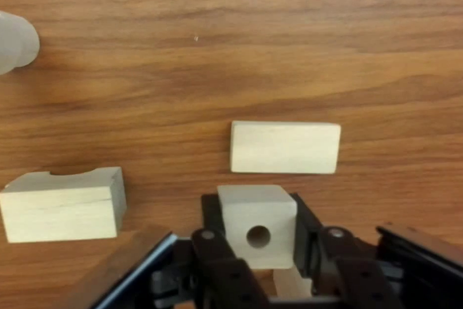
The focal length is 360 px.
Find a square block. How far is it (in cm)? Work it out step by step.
Position in the image: (258, 206)
Endpoints: (257, 185), (258, 268)
Size in pixels = √((258 - 257)² + (268 - 185)²) = 83 px
Real size ≈ 3.8 cm
Depth = focal length × real size / size in pixels = 360 × 3.8 / 83 = 16.5 cm
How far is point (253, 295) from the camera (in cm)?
8.9
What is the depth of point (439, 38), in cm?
20.0
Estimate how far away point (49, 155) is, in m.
0.225
